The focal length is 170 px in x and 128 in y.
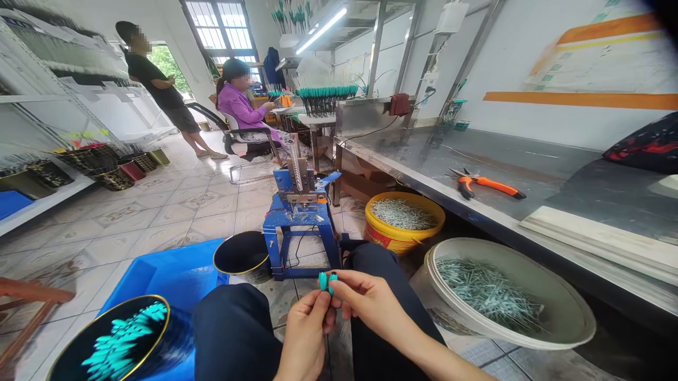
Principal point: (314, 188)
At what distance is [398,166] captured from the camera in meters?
0.529

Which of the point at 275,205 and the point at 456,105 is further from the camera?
the point at 456,105

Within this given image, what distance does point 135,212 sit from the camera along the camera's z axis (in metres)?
1.524

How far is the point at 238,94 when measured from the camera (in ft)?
4.177

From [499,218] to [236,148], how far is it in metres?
1.657

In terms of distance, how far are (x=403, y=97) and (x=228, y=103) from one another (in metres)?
1.213

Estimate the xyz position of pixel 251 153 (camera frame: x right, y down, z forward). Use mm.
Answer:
(-619, -457, 1653)

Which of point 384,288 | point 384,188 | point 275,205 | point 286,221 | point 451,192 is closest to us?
point 384,288

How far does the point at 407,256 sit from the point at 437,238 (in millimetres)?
217

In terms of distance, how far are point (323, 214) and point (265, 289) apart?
0.619 meters

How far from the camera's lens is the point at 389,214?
2.446 ft

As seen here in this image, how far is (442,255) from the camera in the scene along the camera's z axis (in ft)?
2.319

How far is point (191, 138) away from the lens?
2.384 meters

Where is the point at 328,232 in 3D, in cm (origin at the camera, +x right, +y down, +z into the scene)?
(4.5, 18.6, 54.8)

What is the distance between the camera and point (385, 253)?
0.421m

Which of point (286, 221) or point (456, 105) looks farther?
point (456, 105)

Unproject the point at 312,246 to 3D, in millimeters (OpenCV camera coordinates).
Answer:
(-8, 440, 976)

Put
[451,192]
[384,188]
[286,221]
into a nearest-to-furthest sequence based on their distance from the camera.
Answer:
[451,192] < [286,221] < [384,188]

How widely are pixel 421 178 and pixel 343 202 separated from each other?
89.6 cm

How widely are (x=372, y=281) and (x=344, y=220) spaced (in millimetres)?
940

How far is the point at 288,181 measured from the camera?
44.1 centimetres

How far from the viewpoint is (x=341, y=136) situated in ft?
2.818

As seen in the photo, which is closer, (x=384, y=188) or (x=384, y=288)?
(x=384, y=288)
